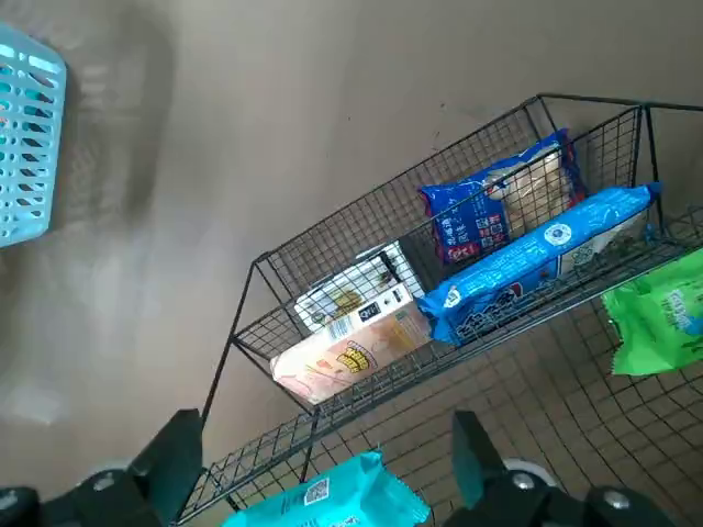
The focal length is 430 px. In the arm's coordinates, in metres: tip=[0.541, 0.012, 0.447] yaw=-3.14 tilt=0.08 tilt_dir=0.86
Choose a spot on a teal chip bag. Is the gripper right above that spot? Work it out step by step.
Teal chip bag: at (357, 493)
Spot straight below the gripper: (365, 248)
Error right in the image ≈ 0.007 m
Error up in the image ≈ -0.083 m
Image right, in the arm's axes = (cos(yaw), sin(yaw)) = (cos(-3.14), sin(-3.14)) = (-1.000, -0.002)
Image up, in the arm's axes = (-sin(yaw), cos(yaw)) = (0.002, -1.000)
Move = error right × image right + error up × image up = 0.007 × (-1.000, -0.002) + (-0.083) × (0.002, -1.000) = (-0.007, 0.083) m
Target = tip + move = (0.541, 0.012) + (-0.007, 0.083) = (0.534, 0.095) m
Length of the move = √((-0.007)² + 0.083²) = 0.083 m
Lined up (within 0.02 m)? 0.083 ≥ 0.02, so no
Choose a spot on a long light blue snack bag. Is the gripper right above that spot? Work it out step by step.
Long light blue snack bag: at (491, 286)
Spot straight below the gripper: (365, 248)
Error right in the image ≈ 0.120 m
Error up in the image ≈ -0.005 m
Image right, in the arm's axes = (cos(yaw), sin(yaw)) = (cos(-3.14), sin(-3.14)) = (-1.000, -0.002)
Image up, in the arm's axes = (-sin(yaw), cos(yaw)) = (0.002, -1.000)
Move = error right × image right + error up × image up = 0.120 × (-1.000, -0.002) + (-0.005) × (0.002, -1.000) = (-0.120, 0.005) m
Target = tip + move = (0.541, 0.012) + (-0.120, 0.005) = (0.421, 0.017) m
Length of the move = √((-0.120)² + 0.005²) = 0.120 m
Lined up (within 0.02 m)? 0.120 ≥ 0.02, so no
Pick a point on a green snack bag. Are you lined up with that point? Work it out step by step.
Green snack bag: at (655, 310)
Spot straight below the gripper: (365, 248)
Error right in the image ≈ 0.146 m
Error up in the image ≈ 0.026 m, after correcting for the viewing angle (in raw pixels, the point is below the landing spot)
Image right, in the arm's axes = (cos(yaw), sin(yaw)) = (cos(-3.14), sin(-3.14)) = (-1.000, -0.002)
Image up, in the arm's axes = (-sin(yaw), cos(yaw)) = (0.002, -1.000)
Move = error right × image right + error up × image up = 0.146 × (-1.000, -0.002) + 0.026 × (0.002, -1.000) = (-0.146, -0.026) m
Target = tip + move = (0.541, 0.012) + (-0.146, -0.026) = (0.395, -0.014) m
Length of the move = √((-0.146)² + (-0.026)²) = 0.148 m
Lined up (within 0.02 m)? 0.148 ≥ 0.02, so no
